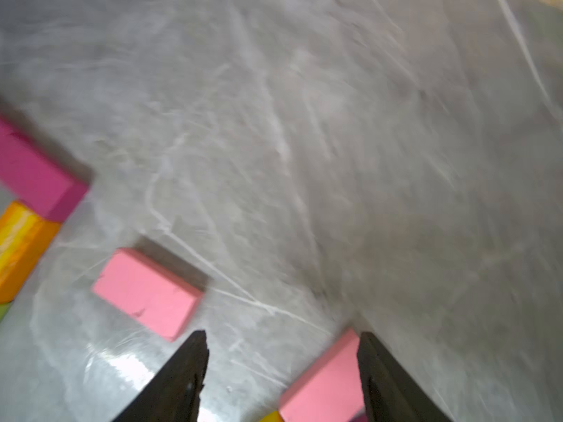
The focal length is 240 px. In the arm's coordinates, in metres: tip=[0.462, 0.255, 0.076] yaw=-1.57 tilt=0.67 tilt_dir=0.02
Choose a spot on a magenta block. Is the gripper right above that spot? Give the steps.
Magenta block: pixel (44, 186)
Going straight down, the gripper lands at: (286, 314)
Error right in the picture ≈ -0.160 m
Error up in the picture ≈ 0.076 m
Picture right, in the arm's axes = (cos(yaw), sin(yaw)) = (cos(-1.57), sin(-1.57)) = (0.001, -1.000)
Picture up, in the arm's axes = (-sin(yaw), cos(yaw)) = (1.000, 0.001)
Move = error right · picture right + error up · picture up = -0.160 · (0.001, -1.000) + 0.076 · (1.000, 0.001) = (0.076, 0.160) m
Goal = tip + move = (0.462, 0.255) + (0.076, 0.160) = (0.538, 0.415) m
Length of the move = √(0.076² + 0.160²) = 0.177 m
Lined up (within 0.02 m)? 0.177 ≥ 0.02, so no
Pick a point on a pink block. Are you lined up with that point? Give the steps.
Pink block: pixel (136, 285)
Going straight down, the gripper lands at: (286, 314)
Error right in the picture ≈ -0.093 m
Error up in the picture ≈ 0.017 m
Picture right, in the arm's axes = (cos(yaw), sin(yaw)) = (cos(-1.57), sin(-1.57)) = (0.001, -1.000)
Picture up, in the arm's axes = (-sin(yaw), cos(yaw)) = (1.000, 0.001)
Move = error right · picture right + error up · picture up = -0.093 · (0.001, -1.000) + 0.017 · (1.000, 0.001) = (0.017, 0.093) m
Goal = tip + move = (0.462, 0.255) + (0.017, 0.093) = (0.479, 0.348) m
Length of the move = √(0.017² + 0.093²) = 0.095 m
Lined up (within 0.02 m)? 0.095 ≥ 0.02, so no
